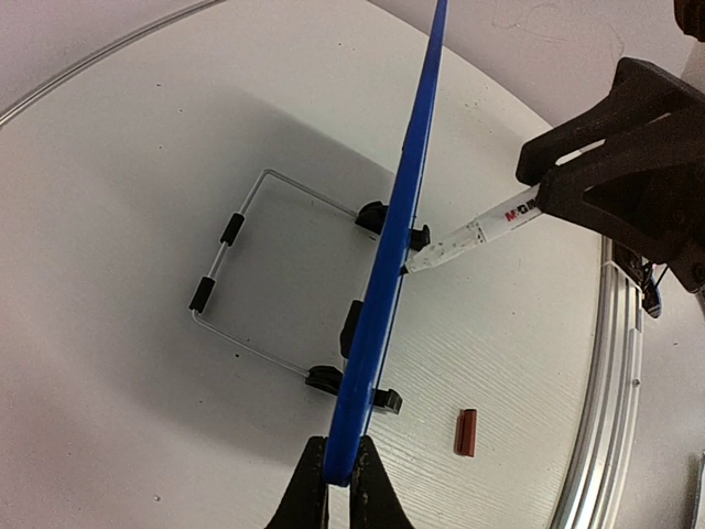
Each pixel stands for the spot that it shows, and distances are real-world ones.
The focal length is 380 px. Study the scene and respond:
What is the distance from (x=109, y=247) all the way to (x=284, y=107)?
0.24 m

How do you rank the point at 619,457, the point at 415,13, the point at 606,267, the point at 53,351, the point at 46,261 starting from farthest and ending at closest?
the point at 415,13
the point at 606,267
the point at 619,457
the point at 46,261
the point at 53,351

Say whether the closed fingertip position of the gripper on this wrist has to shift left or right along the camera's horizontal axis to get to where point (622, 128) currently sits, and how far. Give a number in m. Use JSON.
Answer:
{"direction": "right", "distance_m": 0.103}

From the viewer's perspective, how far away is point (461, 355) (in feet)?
1.06

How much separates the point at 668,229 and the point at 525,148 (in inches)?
2.77

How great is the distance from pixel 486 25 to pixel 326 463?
2.420 ft

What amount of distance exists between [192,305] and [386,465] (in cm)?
19.3

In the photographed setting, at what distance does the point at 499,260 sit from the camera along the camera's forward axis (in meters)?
0.39

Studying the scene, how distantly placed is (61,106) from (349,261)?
362 millimetres

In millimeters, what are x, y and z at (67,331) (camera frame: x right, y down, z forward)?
(-209, 56, 228)

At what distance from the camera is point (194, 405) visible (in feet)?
0.78

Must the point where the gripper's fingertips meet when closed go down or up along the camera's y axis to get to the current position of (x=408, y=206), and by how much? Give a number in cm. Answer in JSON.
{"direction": "up", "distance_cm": 6.4}

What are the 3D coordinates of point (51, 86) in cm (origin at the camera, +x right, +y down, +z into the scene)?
(-34.8, -20.4, 32.1)

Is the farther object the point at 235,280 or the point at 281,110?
the point at 281,110

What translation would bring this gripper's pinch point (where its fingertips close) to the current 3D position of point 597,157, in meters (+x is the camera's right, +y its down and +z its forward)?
(0.080, -0.084, 0.004)

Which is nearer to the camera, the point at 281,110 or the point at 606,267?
the point at 281,110

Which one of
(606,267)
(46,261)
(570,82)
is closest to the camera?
(46,261)

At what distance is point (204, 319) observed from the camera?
0.885ft

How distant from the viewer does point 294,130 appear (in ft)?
1.27

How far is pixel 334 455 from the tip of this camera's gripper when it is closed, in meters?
0.02

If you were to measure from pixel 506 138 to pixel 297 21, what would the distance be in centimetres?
37.1

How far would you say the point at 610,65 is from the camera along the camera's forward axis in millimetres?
493

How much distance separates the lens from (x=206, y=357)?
257 millimetres

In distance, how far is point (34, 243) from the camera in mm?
246

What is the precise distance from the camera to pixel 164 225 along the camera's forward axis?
0.29 metres

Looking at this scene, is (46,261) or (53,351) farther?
(46,261)

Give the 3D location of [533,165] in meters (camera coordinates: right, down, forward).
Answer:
(0.066, -0.032, 0.115)
